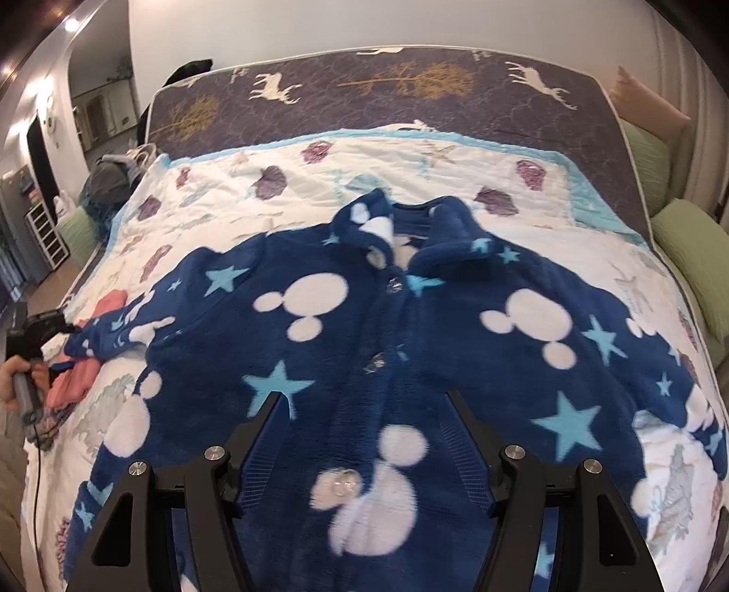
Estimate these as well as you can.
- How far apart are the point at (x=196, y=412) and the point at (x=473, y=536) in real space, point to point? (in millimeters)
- 201 mm
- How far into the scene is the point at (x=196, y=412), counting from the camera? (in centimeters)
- 17 cm
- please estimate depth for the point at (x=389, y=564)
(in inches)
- 4 in
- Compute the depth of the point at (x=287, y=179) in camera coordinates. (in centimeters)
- 65 cm
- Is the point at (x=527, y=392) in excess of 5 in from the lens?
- yes
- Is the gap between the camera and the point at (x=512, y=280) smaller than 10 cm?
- no
